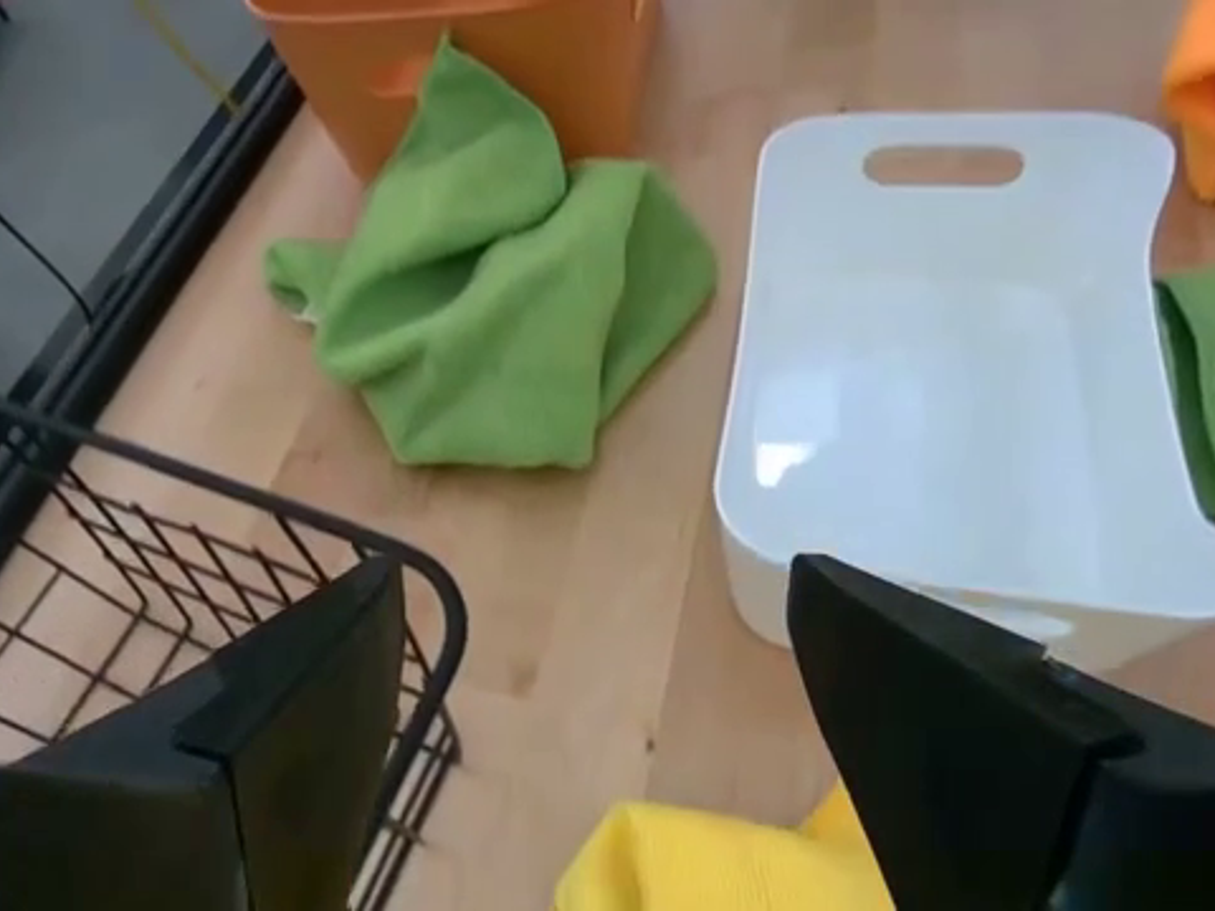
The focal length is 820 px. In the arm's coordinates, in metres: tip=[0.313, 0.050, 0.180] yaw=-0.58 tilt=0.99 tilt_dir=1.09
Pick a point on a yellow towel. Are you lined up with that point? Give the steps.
Yellow towel: pixel (669, 859)
Spot straight below the gripper: (643, 858)
Error right in the image ≈ 0.008 m
Error up in the image ≈ -0.001 m
Image right, in the arm's axes = (cos(yaw), sin(yaw)) = (cos(-0.58), sin(-0.58)) = (0.836, -0.548)
Image up, in the arm's axes = (-sin(yaw), cos(yaw)) = (0.548, 0.836)
Move = error right * image right + error up * image up = 0.008 * (0.836, -0.548) + (-0.001) * (0.548, 0.836) = (0.006, -0.005) m
Target = tip + move = (0.313, 0.050) + (0.006, -0.005) = (0.319, 0.045) m
Distance to move = sqrt(0.006^2 + (-0.005)^2) = 0.008 m
Lined up (within 0.02 m)? 0.008 < 0.02, so yes
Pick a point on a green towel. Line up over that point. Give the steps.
Green towel: pixel (517, 282)
Spot straight below the gripper: (643, 858)
Error right in the image ≈ -0.030 m
Error up in the image ≈ 0.208 m
Image right, in the arm's axes = (cos(yaw), sin(yaw)) = (cos(-0.58), sin(-0.58)) = (0.836, -0.548)
Image up, in the arm's axes = (-sin(yaw), cos(yaw)) = (0.548, 0.836)
Move = error right * image right + error up * image up = -0.030 * (0.836, -0.548) + 0.208 * (0.548, 0.836) = (0.089, 0.190) m
Target = tip + move = (0.313, 0.050) + (0.089, 0.190) = (0.402, 0.240) m
Distance to move = sqrt(0.089^2 + 0.190^2) = 0.210 m
Already lined up (within 0.02 m)? 0.210 >= 0.02, so no
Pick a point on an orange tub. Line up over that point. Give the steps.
Orange tub: pixel (568, 46)
Spot straight below the gripper: (643, 858)
Error right in the image ≈ -0.001 m
Error up in the image ≈ 0.311 m
Image right, in the arm's axes = (cos(yaw), sin(yaw)) = (cos(-0.58), sin(-0.58)) = (0.836, -0.548)
Image up, in the arm's axes = (-sin(yaw), cos(yaw)) = (0.548, 0.836)
Move = error right * image right + error up * image up = -0.001 * (0.836, -0.548) + 0.311 * (0.548, 0.836) = (0.170, 0.261) m
Target = tip + move = (0.313, 0.050) + (0.170, 0.261) = (0.483, 0.311) m
Distance to move = sqrt(0.170^2 + 0.261^2) = 0.311 m
Already lined up (within 0.02 m)? 0.311 >= 0.02, so no
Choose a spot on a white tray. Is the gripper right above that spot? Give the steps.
White tray: pixel (950, 431)
Spot straight below the gripper: (643, 858)
Error right in the image ≈ 0.136 m
Error up in the image ≈ 0.155 m
Image right, in the arm's axes = (cos(yaw), sin(yaw)) = (cos(-0.58), sin(-0.58)) = (0.836, -0.548)
Image up, in the arm's axes = (-sin(yaw), cos(yaw)) = (0.548, 0.836)
Move = error right * image right + error up * image up = 0.136 * (0.836, -0.548) + 0.155 * (0.548, 0.836) = (0.199, 0.055) m
Target = tip + move = (0.313, 0.050) + (0.199, 0.055) = (0.512, 0.105) m
Distance to move = sqrt(0.199^2 + 0.055^2) = 0.206 m
Lined up (within 0.02 m)? 0.206 >= 0.02, so no
